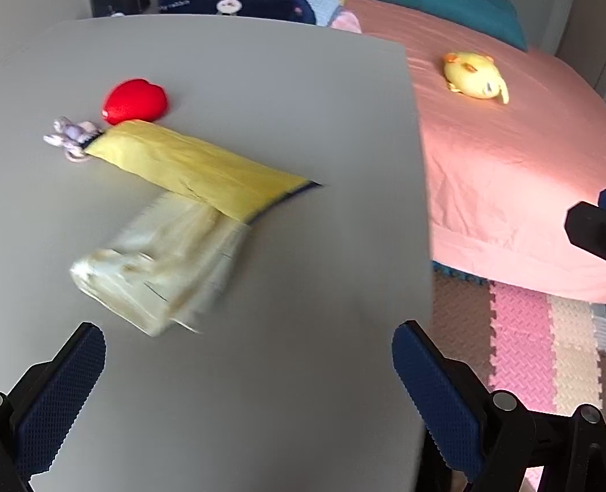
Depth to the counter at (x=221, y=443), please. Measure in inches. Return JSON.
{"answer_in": 4.6}

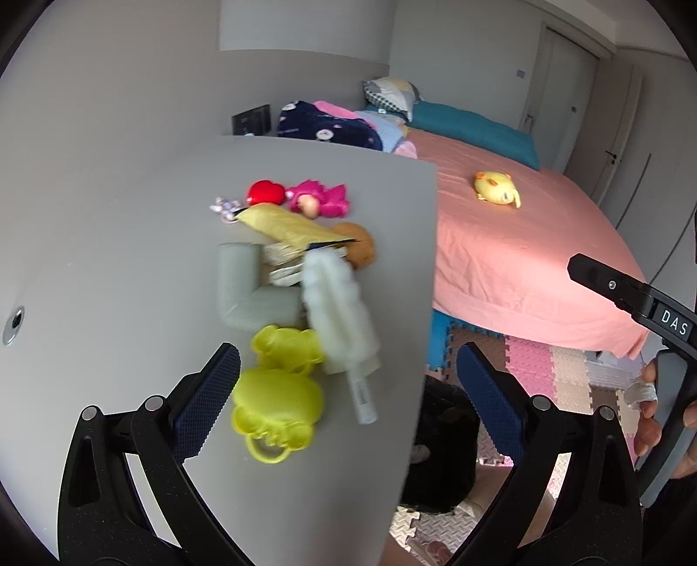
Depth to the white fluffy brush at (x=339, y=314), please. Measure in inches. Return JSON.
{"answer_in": 6.3}

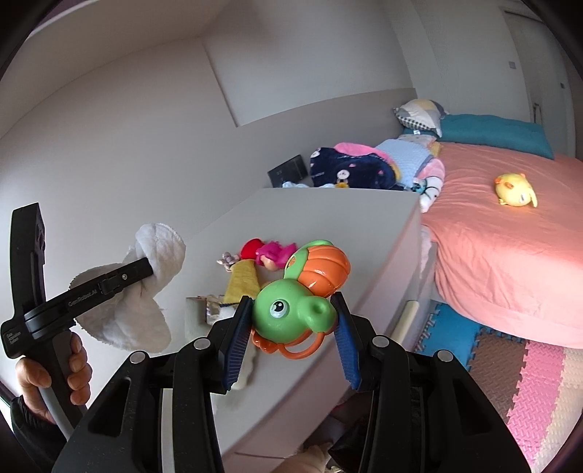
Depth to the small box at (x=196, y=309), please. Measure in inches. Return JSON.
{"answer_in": 9.6}

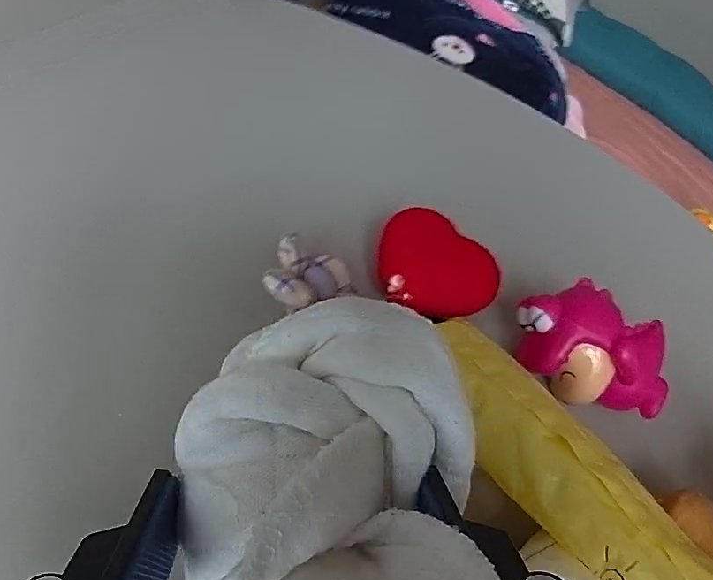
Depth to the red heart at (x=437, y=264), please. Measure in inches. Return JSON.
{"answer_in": 7.5}

